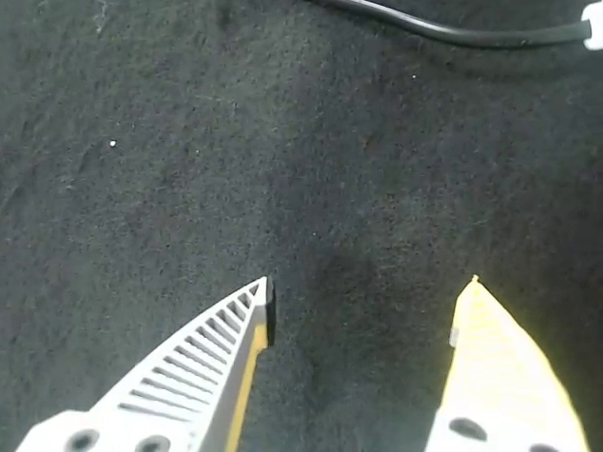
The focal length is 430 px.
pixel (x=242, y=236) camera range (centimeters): 15
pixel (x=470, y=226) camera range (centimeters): 14
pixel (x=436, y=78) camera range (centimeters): 14
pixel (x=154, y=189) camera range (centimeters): 16
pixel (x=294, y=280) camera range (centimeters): 15
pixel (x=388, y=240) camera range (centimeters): 14
